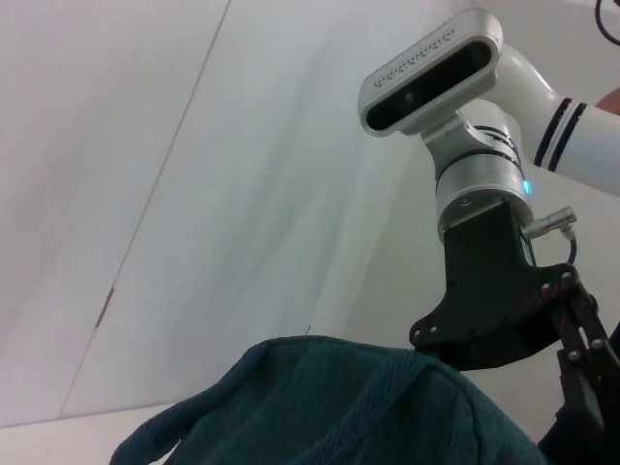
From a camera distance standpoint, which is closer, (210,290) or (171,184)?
(171,184)

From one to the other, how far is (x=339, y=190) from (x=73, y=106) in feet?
2.493

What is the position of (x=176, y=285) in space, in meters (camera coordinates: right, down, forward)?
(-0.161, 0.063, 0.748)

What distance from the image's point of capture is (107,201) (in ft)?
1.891

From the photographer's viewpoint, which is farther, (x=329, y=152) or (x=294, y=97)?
(x=329, y=152)

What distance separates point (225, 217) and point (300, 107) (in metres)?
0.223

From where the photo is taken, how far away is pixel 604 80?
1.615 metres

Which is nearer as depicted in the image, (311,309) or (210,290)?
(210,290)

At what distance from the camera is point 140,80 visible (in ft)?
1.848

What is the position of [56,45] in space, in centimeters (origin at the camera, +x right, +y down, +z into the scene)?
(-19.3, -14.9, 46.5)

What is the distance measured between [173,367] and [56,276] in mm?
304

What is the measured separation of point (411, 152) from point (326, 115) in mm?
740

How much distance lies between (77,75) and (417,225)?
1302 mm

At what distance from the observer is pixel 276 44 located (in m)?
0.770

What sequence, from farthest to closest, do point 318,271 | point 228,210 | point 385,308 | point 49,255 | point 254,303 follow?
point 385,308
point 318,271
point 254,303
point 228,210
point 49,255

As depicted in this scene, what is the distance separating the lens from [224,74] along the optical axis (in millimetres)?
685

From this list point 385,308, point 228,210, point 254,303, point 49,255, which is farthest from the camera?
point 385,308

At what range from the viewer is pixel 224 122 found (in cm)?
72.0

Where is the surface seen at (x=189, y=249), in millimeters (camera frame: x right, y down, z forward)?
(-145, 18, 747)

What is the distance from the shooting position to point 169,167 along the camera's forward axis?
2.130 feet

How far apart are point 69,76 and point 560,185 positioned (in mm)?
1431

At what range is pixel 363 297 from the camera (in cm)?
168.9

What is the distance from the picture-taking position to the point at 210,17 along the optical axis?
0.629 meters
